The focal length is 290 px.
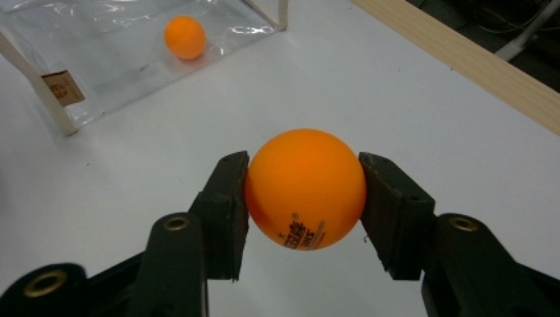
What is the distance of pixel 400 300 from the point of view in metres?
0.196

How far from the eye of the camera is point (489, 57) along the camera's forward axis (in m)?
0.359

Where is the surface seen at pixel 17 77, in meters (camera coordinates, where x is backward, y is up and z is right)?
(-0.278, 0.079, -0.255)

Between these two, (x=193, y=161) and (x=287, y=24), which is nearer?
(x=193, y=161)

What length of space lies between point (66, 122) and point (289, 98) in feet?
0.641

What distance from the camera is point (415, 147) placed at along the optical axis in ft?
0.854

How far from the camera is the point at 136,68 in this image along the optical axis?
29.3cm

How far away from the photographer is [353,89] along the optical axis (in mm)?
293

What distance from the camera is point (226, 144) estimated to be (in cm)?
25.3

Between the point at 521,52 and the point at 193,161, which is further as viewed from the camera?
the point at 521,52

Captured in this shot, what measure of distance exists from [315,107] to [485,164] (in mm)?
161

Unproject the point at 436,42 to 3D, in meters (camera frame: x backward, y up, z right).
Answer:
(-0.368, 0.149, 0.203)

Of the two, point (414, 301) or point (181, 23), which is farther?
point (181, 23)

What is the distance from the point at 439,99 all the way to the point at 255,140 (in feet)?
0.631

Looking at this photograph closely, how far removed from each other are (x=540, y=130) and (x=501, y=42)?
141.3cm

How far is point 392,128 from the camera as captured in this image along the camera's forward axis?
0.270 meters

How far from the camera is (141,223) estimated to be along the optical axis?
8.43 inches
